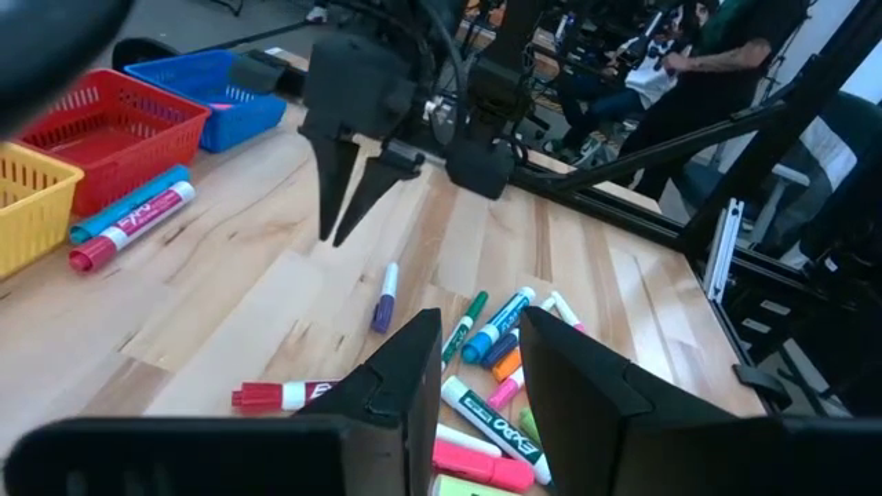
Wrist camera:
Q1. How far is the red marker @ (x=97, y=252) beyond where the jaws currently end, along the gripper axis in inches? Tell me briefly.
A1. About 7.5 in along the axis.

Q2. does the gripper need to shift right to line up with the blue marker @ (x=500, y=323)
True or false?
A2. true

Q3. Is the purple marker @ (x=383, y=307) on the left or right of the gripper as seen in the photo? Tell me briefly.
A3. Looks like left.

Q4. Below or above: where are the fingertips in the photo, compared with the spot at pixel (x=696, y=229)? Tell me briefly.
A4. The fingertips appear below the spot at pixel (x=696, y=229) in the photo.

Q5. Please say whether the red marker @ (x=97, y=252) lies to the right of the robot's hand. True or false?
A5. false

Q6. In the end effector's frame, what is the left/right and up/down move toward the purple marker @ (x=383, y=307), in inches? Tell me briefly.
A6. You'd move 2.4 in left and 4.5 in down.

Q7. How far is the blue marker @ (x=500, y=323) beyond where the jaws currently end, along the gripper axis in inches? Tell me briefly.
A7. The blue marker @ (x=500, y=323): 9.9 in.

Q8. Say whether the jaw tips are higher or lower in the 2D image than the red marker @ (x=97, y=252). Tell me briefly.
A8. In the 2D image, the jaw tips appear lower than the red marker @ (x=97, y=252).

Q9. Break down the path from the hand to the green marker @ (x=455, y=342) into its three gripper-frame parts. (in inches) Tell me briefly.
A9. 0.1 in left, 5.4 in down and 8.6 in forward.

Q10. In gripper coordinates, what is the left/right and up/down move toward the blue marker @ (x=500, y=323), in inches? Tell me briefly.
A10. The gripper should go 1.5 in right and 5.4 in down.

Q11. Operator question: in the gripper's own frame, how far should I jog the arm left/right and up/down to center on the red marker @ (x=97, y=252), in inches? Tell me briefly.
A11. Move the gripper 9.9 in left and 2.0 in down.

